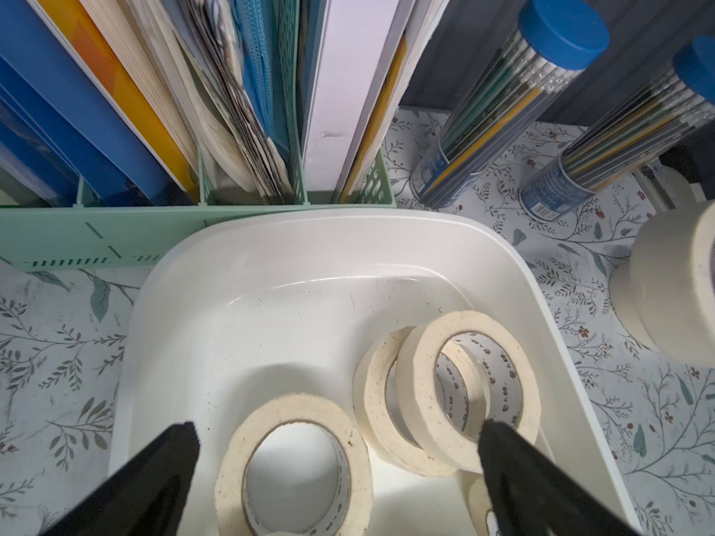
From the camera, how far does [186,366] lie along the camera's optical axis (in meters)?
0.250

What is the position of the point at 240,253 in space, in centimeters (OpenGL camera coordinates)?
(-9.7, 1.1, -24.1)

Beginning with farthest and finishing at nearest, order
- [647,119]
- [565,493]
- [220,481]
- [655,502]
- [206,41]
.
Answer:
[655,502] > [647,119] > [220,481] > [206,41] > [565,493]

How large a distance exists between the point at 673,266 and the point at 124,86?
413mm

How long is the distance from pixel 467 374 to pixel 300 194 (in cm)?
21.8

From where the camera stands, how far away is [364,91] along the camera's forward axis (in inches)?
8.55

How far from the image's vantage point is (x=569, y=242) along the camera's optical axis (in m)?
0.448

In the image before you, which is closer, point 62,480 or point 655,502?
point 62,480

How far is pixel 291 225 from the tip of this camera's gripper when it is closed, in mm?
172

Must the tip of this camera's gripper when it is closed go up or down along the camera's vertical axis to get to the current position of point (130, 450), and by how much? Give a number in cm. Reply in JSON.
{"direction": "down", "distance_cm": 4.4}

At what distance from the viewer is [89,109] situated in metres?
0.170

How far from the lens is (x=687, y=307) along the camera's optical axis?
239 mm

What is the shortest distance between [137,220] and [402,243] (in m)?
0.225

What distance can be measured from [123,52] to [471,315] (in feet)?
1.019

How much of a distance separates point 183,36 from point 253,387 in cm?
24.0

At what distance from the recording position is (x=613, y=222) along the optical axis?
0.493 metres

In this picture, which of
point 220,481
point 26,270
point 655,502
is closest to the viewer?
point 220,481

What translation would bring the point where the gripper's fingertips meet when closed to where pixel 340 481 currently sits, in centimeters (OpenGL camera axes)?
(-0.7, -11.3, -15.0)

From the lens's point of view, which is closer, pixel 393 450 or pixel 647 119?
pixel 393 450

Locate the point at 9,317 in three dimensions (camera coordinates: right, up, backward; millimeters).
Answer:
(-289, -38, -227)

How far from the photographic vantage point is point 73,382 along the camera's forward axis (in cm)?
22.5

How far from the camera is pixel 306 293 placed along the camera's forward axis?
306mm

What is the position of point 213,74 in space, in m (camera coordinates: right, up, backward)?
(-0.082, 0.102, -0.163)

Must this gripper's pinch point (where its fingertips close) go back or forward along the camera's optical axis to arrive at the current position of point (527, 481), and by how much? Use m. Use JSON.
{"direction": "back", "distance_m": 0.019}

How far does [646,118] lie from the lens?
0.312 metres

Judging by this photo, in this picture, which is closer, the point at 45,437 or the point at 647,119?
the point at 45,437
